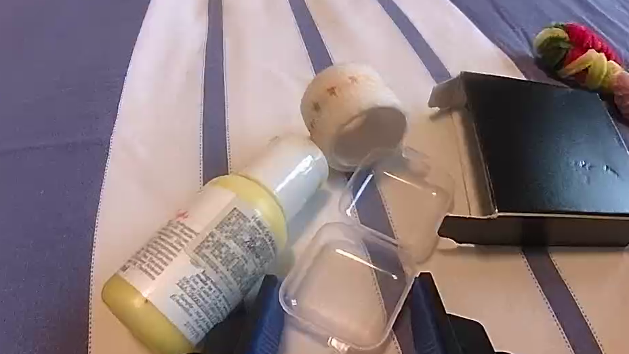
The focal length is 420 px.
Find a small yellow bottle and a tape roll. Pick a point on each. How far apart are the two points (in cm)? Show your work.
Small yellow bottle: at (203, 260), depth ≈ 9.9 cm
Tape roll: at (354, 116), depth ≈ 13.5 cm
Gap in the image plane ≈ 5.6 cm
Depth gap = 13.5 - 9.9 = 3.6 cm
Distance = sqrt(gap in the image plane^2 + depth gap^2) = sqrt(5.6^2 + 3.6^2) = 6.7 cm
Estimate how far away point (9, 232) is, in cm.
12.5
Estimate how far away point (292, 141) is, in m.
0.136
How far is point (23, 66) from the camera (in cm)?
19.6
